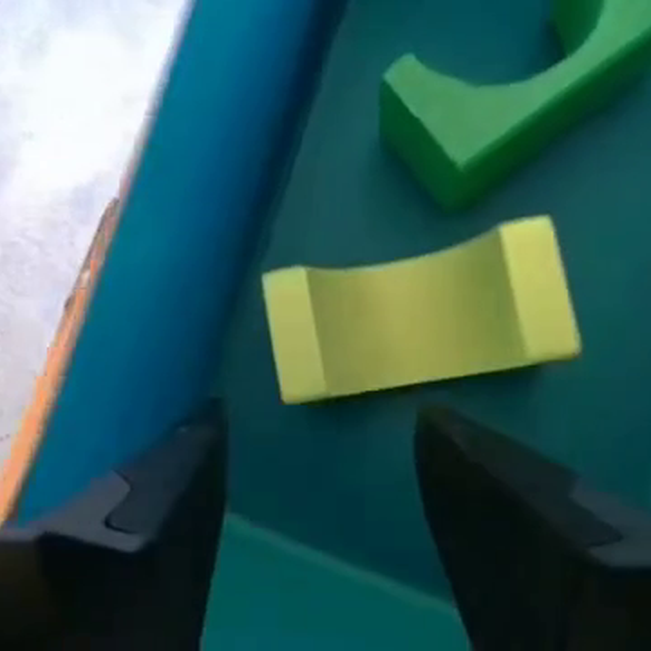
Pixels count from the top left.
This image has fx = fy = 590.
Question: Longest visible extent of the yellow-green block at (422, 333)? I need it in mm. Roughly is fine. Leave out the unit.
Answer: 59

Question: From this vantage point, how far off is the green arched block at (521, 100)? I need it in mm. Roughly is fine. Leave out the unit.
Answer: 119

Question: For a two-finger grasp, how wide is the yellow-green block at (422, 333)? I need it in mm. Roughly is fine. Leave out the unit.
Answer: 28

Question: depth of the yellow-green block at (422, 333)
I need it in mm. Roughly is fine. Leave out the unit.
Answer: 126

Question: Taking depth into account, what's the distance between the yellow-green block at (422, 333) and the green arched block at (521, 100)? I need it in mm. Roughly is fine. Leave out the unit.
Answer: 52

